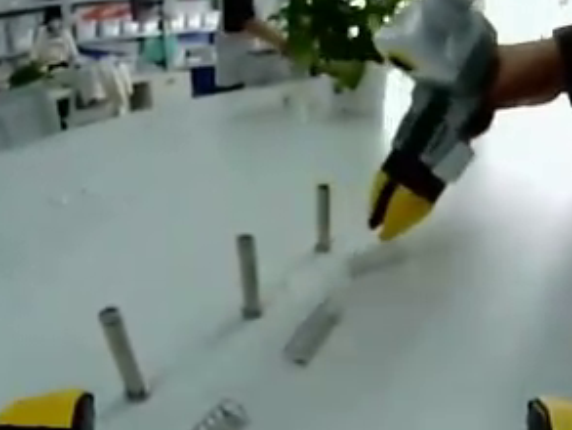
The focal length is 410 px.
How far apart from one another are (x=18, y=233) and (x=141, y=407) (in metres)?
0.338

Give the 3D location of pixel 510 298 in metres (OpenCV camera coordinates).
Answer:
(0.169, 0.064, 0.276)

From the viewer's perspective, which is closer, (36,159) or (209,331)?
(209,331)

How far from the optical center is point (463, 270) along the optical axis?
0.315 metres

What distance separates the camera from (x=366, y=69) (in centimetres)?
85.1

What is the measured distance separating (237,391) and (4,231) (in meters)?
0.397

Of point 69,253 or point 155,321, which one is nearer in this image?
point 155,321

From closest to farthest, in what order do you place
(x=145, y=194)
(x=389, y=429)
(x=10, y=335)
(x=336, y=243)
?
1. (x=389, y=429)
2. (x=10, y=335)
3. (x=336, y=243)
4. (x=145, y=194)

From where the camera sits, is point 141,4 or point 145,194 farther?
point 141,4

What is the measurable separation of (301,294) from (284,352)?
0.211ft

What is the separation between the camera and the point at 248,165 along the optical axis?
610 millimetres

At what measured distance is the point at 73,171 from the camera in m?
0.649

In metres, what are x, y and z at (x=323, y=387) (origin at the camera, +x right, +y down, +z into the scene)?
(0.019, 0.097, 0.217)

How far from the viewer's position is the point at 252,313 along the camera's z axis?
10.85 inches

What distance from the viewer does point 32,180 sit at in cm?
62.1

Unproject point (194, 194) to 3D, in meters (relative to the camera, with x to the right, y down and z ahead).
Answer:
(-0.116, -0.025, 0.512)

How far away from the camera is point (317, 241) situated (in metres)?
0.358

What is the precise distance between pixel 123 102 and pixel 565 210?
2866 mm

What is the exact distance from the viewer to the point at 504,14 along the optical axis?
11.911 ft

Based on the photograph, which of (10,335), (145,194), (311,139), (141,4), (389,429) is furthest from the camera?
(141,4)

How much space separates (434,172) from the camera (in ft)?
0.937

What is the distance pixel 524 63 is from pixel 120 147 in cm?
73.5

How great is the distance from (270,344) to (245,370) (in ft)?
0.090
